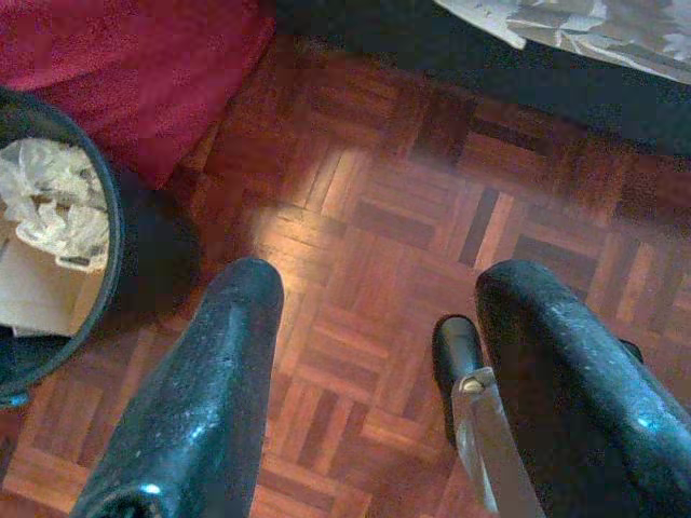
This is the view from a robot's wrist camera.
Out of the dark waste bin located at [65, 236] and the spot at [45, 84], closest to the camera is the spot at [45, 84].
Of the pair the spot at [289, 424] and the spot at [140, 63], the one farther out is the spot at [289, 424].
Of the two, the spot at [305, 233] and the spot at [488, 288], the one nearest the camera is the spot at [488, 288].
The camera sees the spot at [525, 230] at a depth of 65.8 cm.
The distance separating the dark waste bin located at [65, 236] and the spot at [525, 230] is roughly 62.9 cm.
